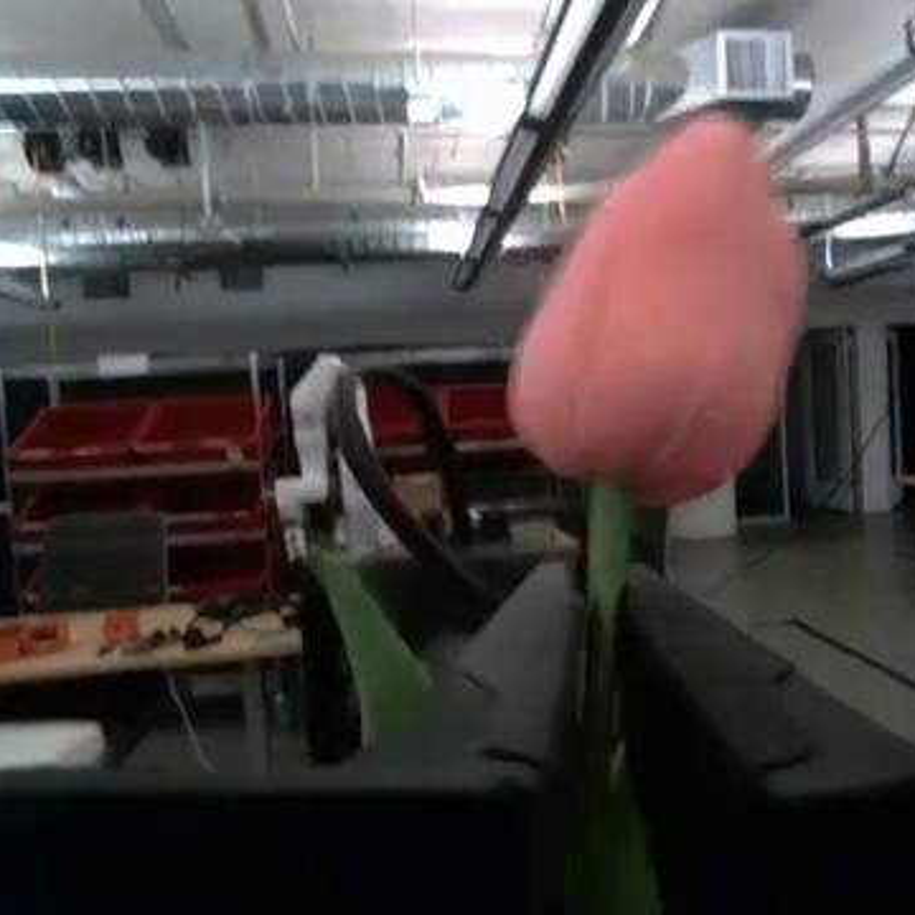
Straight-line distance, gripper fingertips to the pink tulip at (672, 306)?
4.2 centimeters
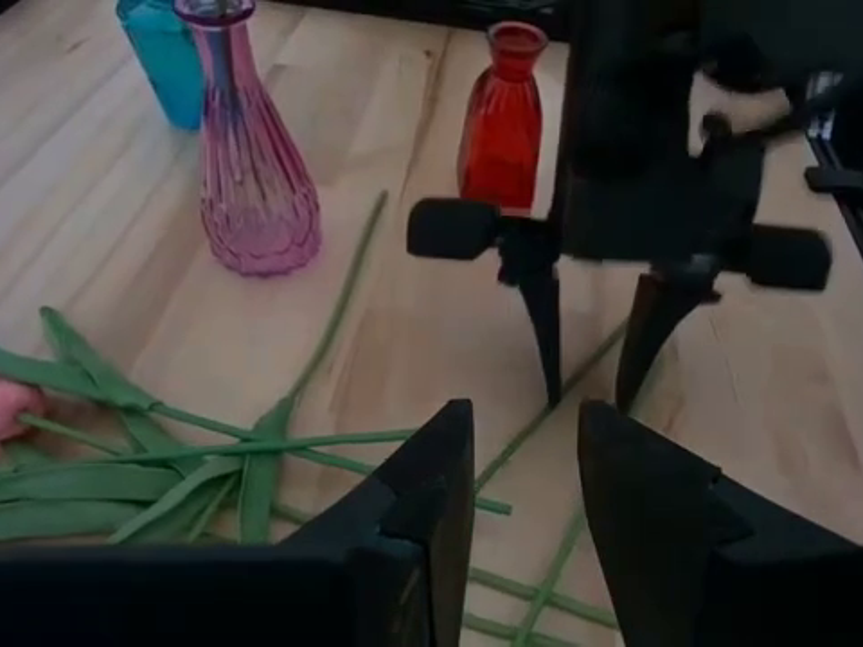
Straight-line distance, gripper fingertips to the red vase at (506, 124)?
29.9 centimeters
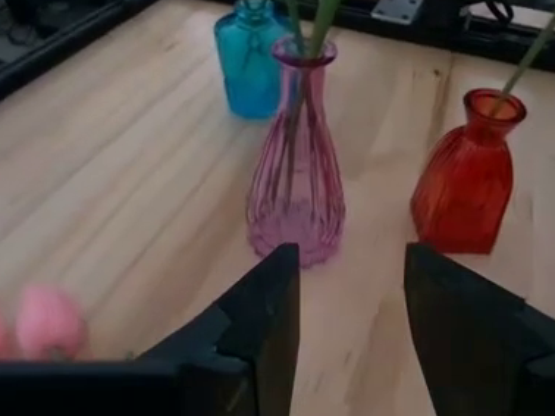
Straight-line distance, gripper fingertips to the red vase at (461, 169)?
20.9 centimeters
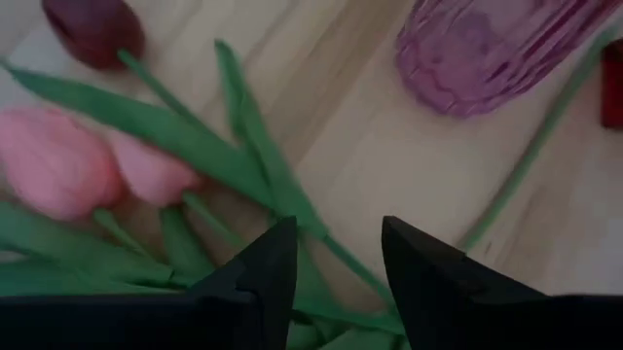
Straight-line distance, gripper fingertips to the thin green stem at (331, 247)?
4.1 centimeters
